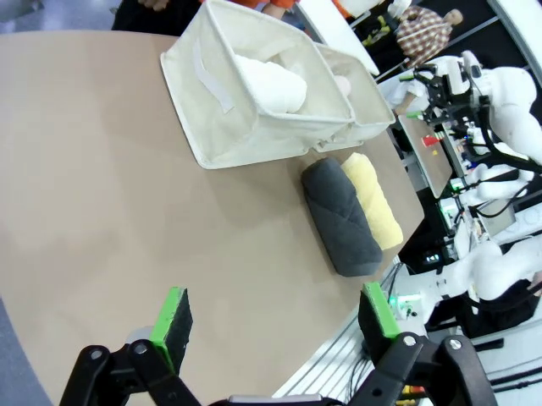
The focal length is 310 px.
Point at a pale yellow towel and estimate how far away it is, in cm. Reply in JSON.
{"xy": [358, 168], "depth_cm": 64.1}
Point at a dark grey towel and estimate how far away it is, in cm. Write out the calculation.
Position in the image: (335, 209)
Edge pixels: (316, 162), (364, 275)
Apparent size = sqrt((364 - 316)^2 + (275 - 162)^2) = 123 px
True size: about 21.3 cm
Depth = focal length * true size / apparent size = 310 * 21.3 / 123 = 53.7 cm
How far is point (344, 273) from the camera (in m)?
0.525
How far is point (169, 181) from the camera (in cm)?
38.2
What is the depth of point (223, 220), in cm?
42.1
